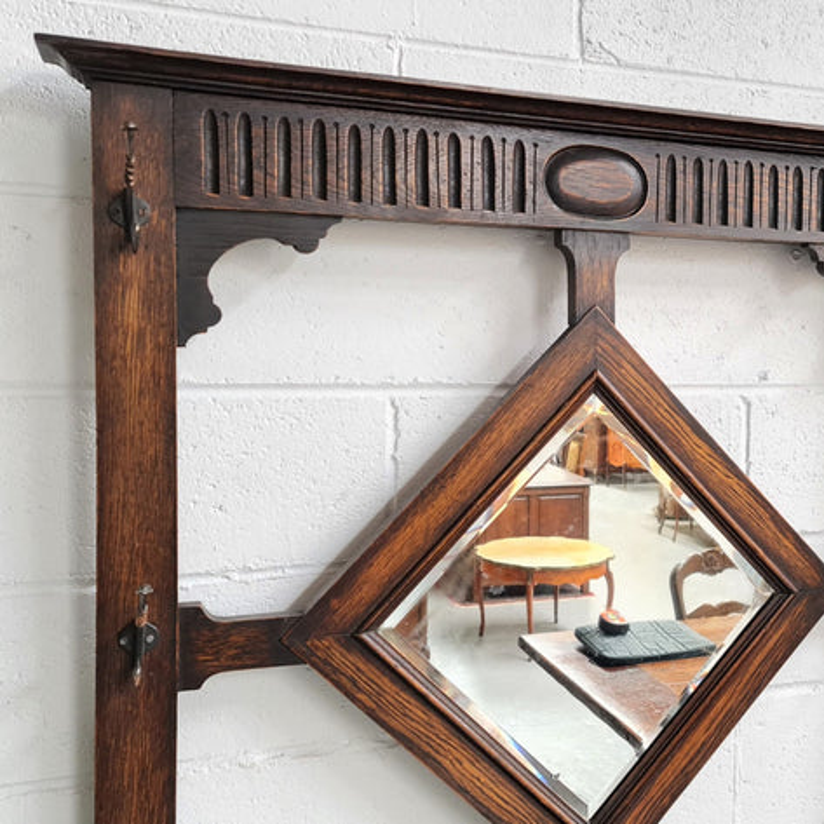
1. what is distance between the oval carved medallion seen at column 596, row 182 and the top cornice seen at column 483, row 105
roughly 0.5 feet
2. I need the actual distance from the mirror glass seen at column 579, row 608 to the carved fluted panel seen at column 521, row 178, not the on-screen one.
roughly 1.5 feet
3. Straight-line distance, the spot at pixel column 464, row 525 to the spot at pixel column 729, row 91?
roughly 1.9 feet
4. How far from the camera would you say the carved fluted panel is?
roughly 4.8 feet
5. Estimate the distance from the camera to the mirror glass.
roughly 5.0 feet
